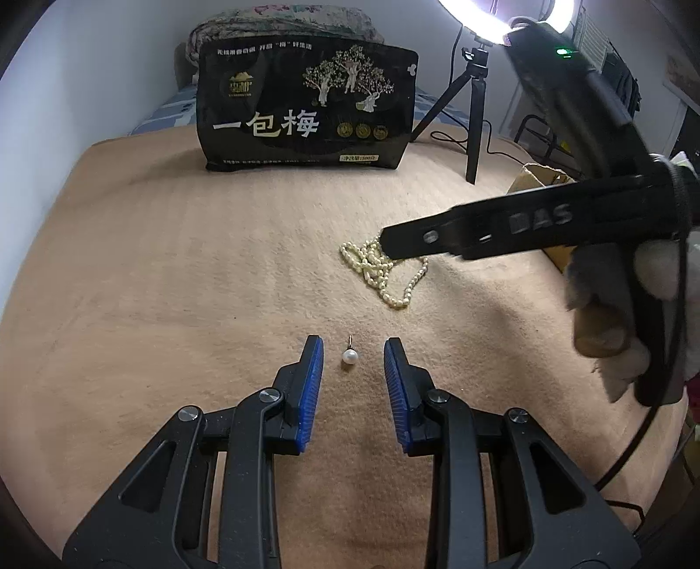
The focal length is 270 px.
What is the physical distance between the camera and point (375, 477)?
4.15 inches

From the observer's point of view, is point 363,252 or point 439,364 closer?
point 439,364

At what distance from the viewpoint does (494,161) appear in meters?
0.425

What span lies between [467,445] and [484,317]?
14.5 centimetres

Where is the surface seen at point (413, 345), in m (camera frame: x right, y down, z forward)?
(0.038, 0.042, 0.158)

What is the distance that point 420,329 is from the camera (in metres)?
0.166

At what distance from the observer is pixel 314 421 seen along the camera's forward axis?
0.121 meters

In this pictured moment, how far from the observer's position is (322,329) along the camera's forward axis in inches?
6.14

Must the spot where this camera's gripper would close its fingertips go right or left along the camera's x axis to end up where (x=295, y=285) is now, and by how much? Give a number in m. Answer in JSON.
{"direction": "left", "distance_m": 0.036}

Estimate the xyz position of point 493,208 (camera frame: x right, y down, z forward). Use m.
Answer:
(0.048, -0.023, 0.079)

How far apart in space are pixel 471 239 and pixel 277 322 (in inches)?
4.57

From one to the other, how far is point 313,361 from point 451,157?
15.84 inches

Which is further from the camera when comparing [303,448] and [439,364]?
[439,364]

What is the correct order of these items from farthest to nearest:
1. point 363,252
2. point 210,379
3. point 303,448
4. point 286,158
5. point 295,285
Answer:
1. point 286,158
2. point 363,252
3. point 295,285
4. point 210,379
5. point 303,448

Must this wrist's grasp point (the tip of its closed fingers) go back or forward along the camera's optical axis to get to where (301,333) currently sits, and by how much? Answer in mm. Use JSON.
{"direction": "forward", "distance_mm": 21}

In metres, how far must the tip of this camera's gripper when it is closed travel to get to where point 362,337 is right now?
0.027

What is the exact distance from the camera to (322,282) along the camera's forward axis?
7.01 inches

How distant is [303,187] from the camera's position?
0.249m

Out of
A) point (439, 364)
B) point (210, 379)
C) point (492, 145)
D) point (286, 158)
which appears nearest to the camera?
point (210, 379)

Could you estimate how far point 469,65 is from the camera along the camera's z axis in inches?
10.23

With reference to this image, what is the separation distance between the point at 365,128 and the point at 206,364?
10.41 inches

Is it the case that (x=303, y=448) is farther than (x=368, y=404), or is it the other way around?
(x=368, y=404)

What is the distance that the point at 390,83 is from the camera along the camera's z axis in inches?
9.26

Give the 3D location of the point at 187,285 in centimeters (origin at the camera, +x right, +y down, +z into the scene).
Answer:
(-11.1, 0.6, 15.8)

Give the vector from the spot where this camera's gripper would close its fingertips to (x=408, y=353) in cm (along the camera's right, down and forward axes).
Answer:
(3.4, 1.1, 2.3)

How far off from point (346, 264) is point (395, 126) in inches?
7.18

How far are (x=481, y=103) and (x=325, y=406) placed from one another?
1.300 ft
